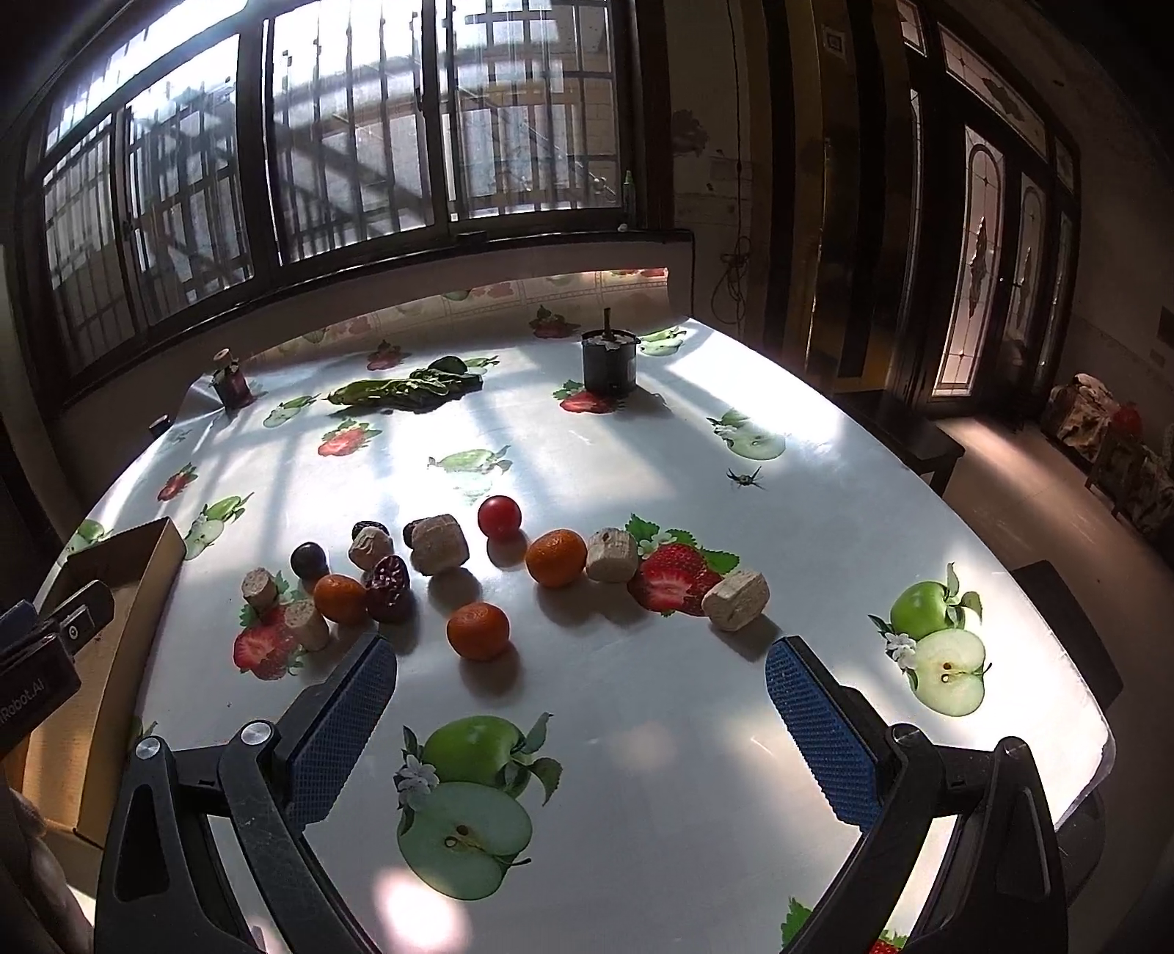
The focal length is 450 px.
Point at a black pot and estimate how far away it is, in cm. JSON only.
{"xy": [610, 360], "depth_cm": 44.7}
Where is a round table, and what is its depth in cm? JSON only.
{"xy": [661, 734], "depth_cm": 18.8}
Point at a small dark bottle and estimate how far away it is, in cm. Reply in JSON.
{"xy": [232, 382], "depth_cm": 56.3}
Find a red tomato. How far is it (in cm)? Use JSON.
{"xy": [500, 516], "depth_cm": 28.7}
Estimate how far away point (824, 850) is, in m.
0.13
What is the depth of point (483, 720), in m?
0.20
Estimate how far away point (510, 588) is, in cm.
26.6
